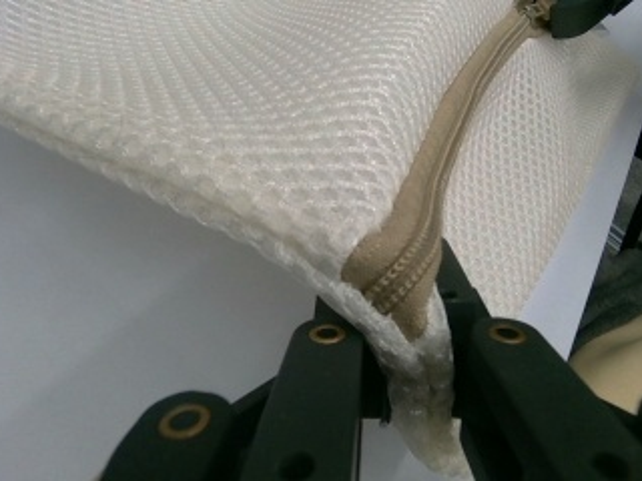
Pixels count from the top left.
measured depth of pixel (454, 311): 7.6 centimetres
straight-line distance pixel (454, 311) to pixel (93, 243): 9.6 centimetres
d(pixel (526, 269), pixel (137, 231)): 11.5 centimetres
